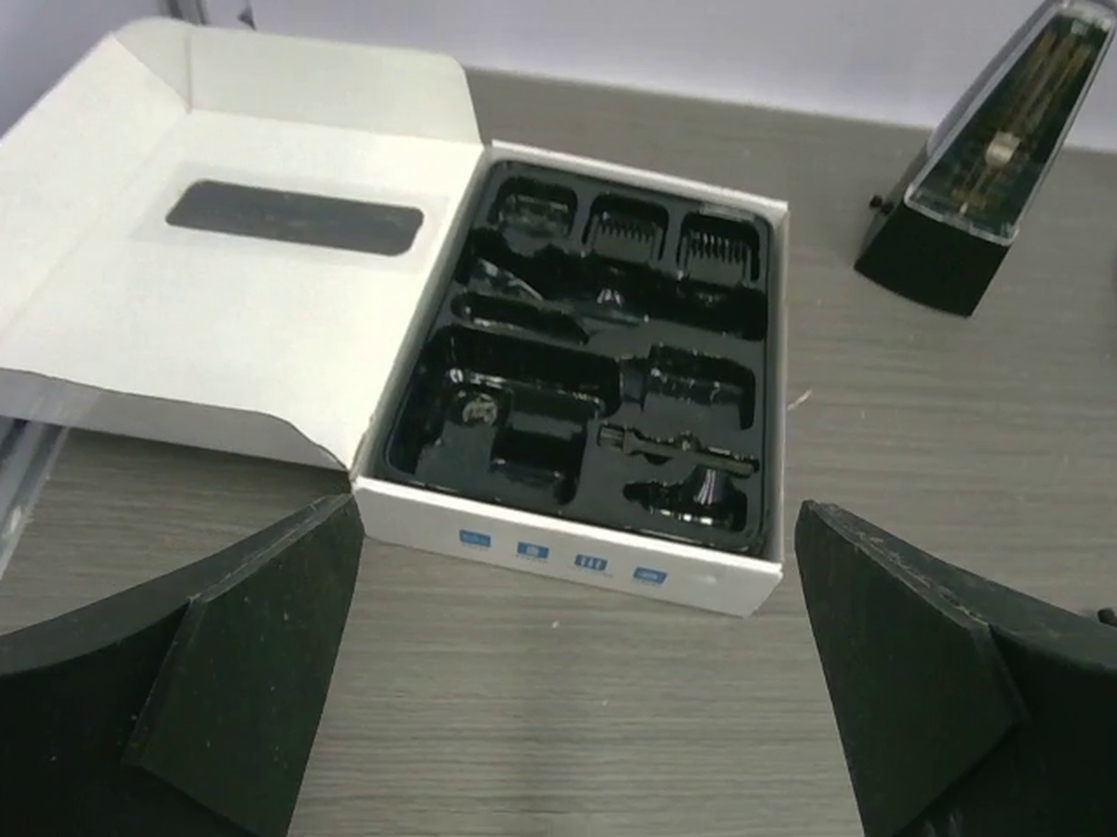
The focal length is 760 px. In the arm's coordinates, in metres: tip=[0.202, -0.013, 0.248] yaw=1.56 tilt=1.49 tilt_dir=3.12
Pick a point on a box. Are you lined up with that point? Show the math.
Box: at (74, 304)
Going straight down, the gripper lands at: (513, 761)
Error right in the picture ≈ -0.248 m
Error up in the picture ≈ 0.210 m
Picture right, in the arm's axes = (cos(yaw), sin(yaw)) = (cos(1.56), sin(1.56)) = (0.011, 1.000)
Picture up, in the arm's axes = (-sin(yaw), cos(yaw)) = (-1.000, 0.011)
Move = error right * picture right + error up * picture up = -0.248 * (0.011, 1.000) + 0.210 * (-1.000, 0.011) = (-0.213, -0.246) m
Target = tip + move = (0.202, -0.013) + (-0.213, -0.246) = (-0.011, -0.259) m
Distance to move = sqrt((-0.213)^2 + (-0.246)^2) = 0.325 m
Lined up (within 0.02 m)? 0.325 >= 0.02, so no
